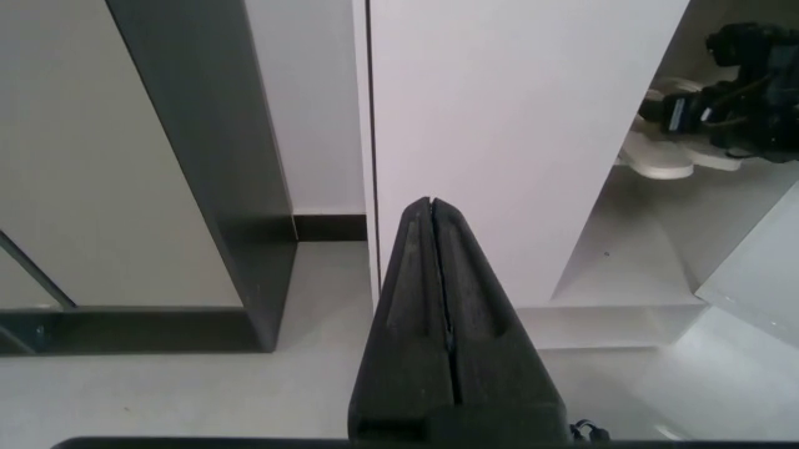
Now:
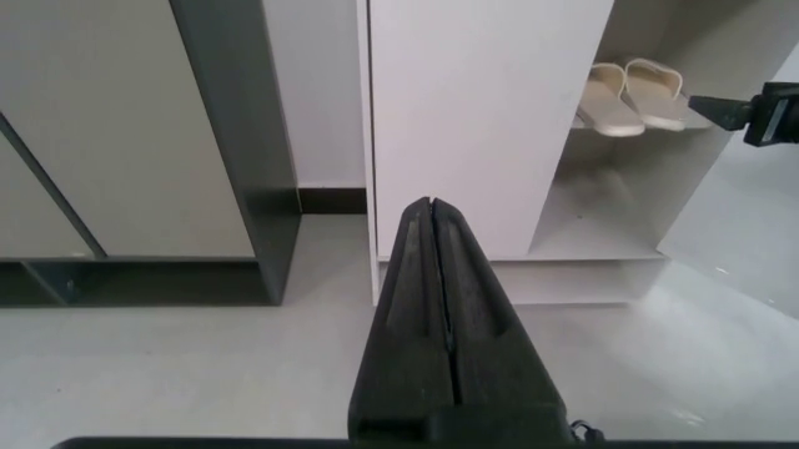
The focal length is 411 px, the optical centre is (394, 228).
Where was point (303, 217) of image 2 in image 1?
[300, 245]
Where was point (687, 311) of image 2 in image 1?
[724, 355]
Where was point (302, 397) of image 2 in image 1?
out of view
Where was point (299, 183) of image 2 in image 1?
[294, 210]
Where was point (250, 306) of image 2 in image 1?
[240, 352]
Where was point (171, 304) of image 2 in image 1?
[153, 351]
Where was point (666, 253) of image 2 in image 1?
[705, 298]
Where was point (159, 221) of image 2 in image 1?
[131, 272]
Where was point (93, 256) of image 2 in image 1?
[60, 307]
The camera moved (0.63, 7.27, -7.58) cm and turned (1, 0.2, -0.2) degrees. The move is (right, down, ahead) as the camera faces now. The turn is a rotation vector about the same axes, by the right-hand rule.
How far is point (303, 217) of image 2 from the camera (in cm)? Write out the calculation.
Match in image 1: (300, 245)
Lens distortion: small
With the camera's turn undone = (300, 245) rotated by (-1, -0.2, 0.2) degrees = (298, 252)
Shift in y = 252 - 217 = 35 px
Pixels from centre = 252 - 228 = 24 px
Depth = (focal length × move down - pixels from centre × move ahead) / shift = (411 × 7.27 - 24 × (-7.58)) / 35 = (2987.97 - (-181.92)) / 35 = 3169.89 / 35 = 90.6 cm
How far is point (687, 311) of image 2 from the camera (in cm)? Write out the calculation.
Match in image 1: (724, 355)
Lens distortion: small
With the camera's turn undone = (724, 355) rotated by (-1, -0.2, 0.2) degrees = (723, 364)
Shift in y = 364 - 311 = 53 px
Pixels from centre = 364 - 228 = 136 px
Depth = (focal length × move down - pixels from centre × move ahead) / shift = (411 × 7.27 - 136 × (-7.58)) / 53 = (2987.97 - (-1030.88)) / 53 = 4018.85 / 53 = 75.8 cm
